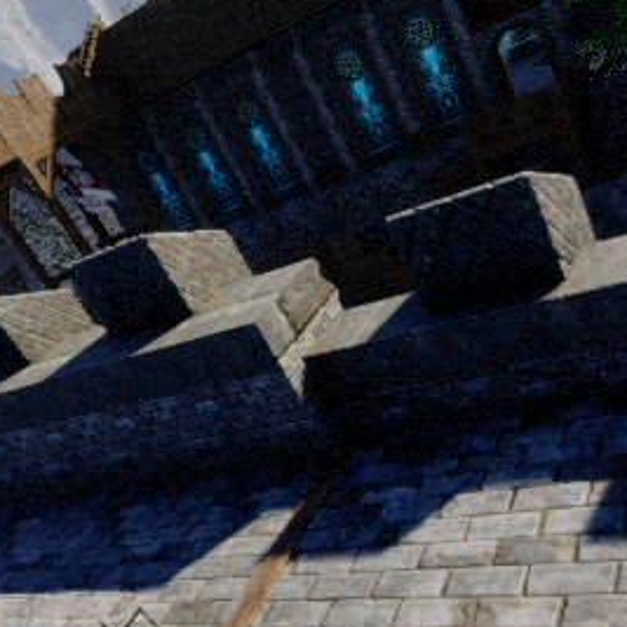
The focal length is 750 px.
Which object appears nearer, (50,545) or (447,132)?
(50,545)

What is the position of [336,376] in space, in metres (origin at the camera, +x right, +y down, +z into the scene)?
(0.26, 0.66, 7.50)

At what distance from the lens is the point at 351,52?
93.4ft

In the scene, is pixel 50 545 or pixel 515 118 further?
pixel 515 118

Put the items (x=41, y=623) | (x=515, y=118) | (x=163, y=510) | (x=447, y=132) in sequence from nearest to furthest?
(x=41, y=623)
(x=163, y=510)
(x=515, y=118)
(x=447, y=132)

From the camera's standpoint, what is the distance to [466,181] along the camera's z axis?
1072 inches

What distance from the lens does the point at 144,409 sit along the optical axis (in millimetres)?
8567

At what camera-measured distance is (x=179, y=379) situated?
803 cm

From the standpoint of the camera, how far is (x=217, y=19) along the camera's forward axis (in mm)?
30503

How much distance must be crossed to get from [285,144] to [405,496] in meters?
26.4

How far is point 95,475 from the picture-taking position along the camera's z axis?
9.71 meters

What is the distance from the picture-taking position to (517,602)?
4774mm

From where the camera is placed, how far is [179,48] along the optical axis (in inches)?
1247

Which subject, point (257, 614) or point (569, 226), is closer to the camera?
point (257, 614)

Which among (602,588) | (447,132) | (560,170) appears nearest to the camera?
(602,588)

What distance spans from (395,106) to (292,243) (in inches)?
294

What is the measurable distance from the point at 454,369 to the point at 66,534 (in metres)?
5.39

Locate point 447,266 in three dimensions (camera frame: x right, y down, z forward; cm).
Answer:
(121, -40, 665)

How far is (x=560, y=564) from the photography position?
4.86 meters

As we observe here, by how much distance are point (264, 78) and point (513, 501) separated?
26602mm

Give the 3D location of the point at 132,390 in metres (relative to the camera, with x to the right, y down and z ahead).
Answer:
(-1.96, 0.89, 8.47)

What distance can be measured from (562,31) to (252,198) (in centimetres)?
1416

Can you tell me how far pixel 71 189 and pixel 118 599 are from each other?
27141mm
